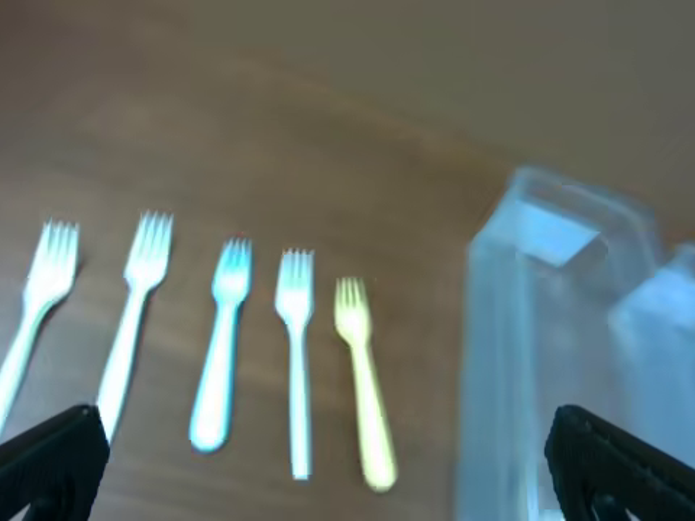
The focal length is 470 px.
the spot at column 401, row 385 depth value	370mm
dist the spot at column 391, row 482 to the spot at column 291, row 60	467mm
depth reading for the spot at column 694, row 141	549mm
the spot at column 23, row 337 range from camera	299mm
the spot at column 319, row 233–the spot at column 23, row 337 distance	241mm
